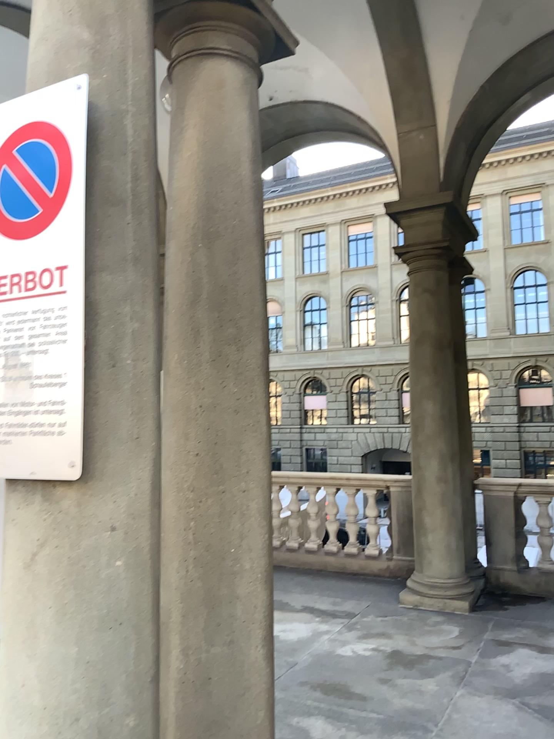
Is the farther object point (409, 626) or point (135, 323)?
point (409, 626)

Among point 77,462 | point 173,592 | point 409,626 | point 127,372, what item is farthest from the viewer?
point 409,626

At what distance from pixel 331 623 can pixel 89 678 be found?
352 centimetres

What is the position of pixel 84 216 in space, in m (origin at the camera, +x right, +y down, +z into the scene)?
(-0.48, -0.37, 1.55)

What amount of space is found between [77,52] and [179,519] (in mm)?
1446

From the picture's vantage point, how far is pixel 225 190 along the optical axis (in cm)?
227

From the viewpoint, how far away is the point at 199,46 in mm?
2320

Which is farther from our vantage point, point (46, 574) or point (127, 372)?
point (127, 372)

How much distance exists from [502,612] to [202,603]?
147 inches

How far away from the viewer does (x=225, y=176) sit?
7.47ft

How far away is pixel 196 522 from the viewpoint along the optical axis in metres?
2.09

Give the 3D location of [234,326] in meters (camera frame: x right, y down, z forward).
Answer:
(-0.15, -0.13, 2.22)

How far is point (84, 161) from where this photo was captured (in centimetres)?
158

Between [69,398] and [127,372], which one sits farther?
[127,372]

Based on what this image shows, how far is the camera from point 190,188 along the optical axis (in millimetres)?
2232

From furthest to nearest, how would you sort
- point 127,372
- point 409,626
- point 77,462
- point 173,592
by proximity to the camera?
1. point 409,626
2. point 173,592
3. point 127,372
4. point 77,462

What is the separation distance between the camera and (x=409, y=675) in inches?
146

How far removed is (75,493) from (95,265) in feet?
1.89

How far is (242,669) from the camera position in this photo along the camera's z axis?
2.09m

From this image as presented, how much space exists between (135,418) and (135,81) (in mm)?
960

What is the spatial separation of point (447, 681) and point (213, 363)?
2.67 metres

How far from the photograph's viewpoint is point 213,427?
215cm

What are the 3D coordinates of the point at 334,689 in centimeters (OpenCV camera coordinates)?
(34, 189, 352)
